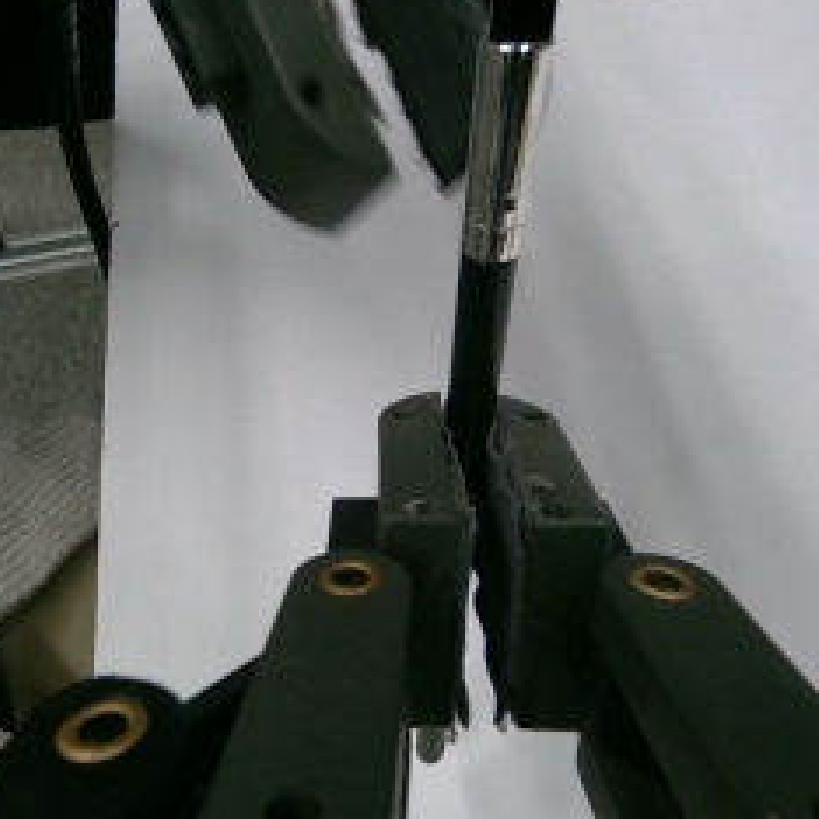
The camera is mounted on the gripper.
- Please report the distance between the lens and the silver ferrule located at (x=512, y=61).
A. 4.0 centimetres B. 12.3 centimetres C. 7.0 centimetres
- C
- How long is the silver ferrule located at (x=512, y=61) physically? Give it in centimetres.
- 2.2 centimetres
